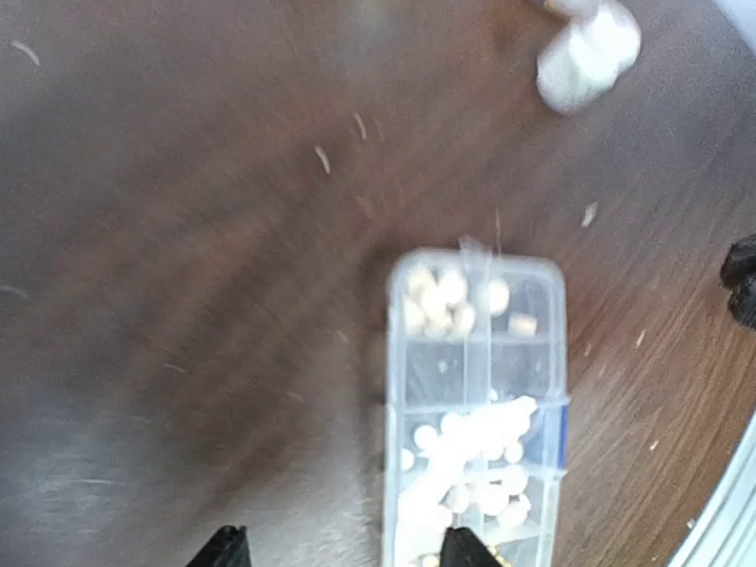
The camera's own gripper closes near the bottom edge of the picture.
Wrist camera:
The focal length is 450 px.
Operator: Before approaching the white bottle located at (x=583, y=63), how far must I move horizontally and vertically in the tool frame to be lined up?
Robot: Right: 106 mm; up: 125 mm
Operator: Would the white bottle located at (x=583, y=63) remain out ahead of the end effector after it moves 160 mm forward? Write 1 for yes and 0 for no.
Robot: 0
